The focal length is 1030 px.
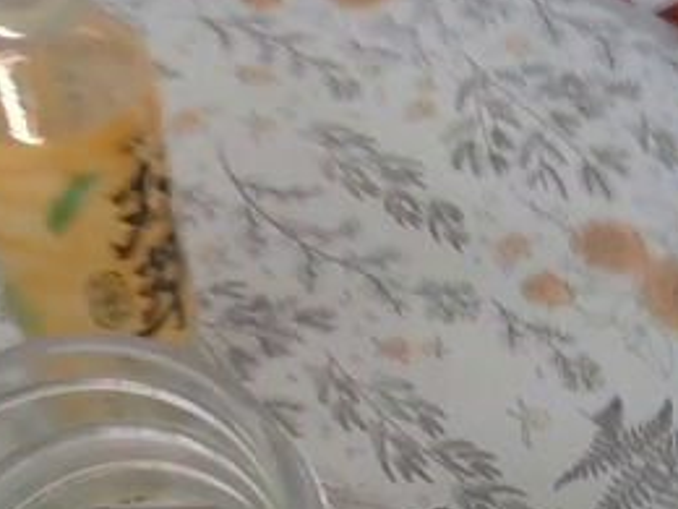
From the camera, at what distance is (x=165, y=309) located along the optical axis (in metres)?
0.324

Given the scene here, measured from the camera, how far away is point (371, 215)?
0.479 meters

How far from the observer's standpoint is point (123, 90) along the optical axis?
271 mm

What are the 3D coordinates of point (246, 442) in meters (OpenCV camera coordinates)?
(-0.009, 0.019, 0.102)

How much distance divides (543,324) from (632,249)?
0.058 metres

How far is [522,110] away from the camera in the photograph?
1.721 ft

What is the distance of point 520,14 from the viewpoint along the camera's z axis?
0.577 meters

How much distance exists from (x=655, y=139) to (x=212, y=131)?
0.689ft

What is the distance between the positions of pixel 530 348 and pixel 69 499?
1.101 feet

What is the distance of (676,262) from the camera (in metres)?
0.456

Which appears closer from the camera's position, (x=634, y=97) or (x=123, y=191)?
(x=123, y=191)

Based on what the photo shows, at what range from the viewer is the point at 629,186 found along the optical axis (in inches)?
19.18

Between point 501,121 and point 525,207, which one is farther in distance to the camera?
point 501,121

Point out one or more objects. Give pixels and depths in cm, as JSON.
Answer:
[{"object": "amber-yellow bottle", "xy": [63, 165], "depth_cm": 26.6}]

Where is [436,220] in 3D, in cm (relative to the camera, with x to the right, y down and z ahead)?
(4.3, -1.4, 47.5)

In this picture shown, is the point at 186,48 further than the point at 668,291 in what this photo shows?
Yes

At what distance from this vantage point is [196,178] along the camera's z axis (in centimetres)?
49.9

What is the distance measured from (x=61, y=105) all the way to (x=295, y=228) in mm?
221
